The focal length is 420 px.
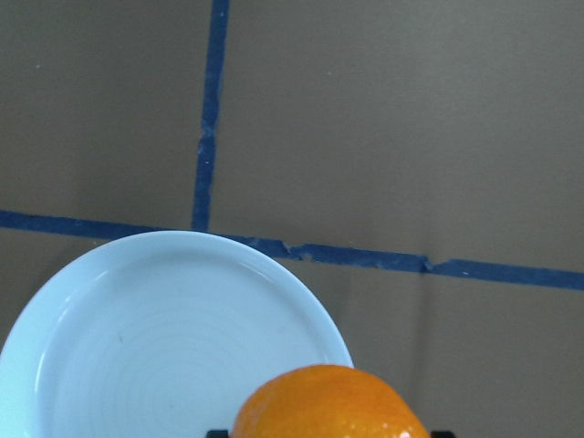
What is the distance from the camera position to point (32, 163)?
0.791 ft

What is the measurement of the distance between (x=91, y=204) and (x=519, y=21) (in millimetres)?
263

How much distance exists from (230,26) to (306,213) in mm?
116

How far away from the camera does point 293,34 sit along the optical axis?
240mm

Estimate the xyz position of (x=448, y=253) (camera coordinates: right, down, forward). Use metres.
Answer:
(0.085, 0.019, 0.231)

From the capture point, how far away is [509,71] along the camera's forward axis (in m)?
0.236

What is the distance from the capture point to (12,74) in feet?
0.802

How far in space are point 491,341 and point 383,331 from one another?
0.058 metres

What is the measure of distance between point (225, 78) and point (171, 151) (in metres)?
0.052

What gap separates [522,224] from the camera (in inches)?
9.08

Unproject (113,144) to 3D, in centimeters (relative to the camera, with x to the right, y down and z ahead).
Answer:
(-10.2, -4.2, 24.0)

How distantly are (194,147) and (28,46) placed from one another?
11.6 cm

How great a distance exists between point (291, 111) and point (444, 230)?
10.8 centimetres

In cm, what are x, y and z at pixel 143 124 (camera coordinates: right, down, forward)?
(-8.5, -5.3, 24.0)

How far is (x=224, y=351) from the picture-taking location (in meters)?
0.229

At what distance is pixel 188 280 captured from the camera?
230 mm

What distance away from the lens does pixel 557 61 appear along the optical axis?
0.235m

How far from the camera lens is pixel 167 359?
230 millimetres
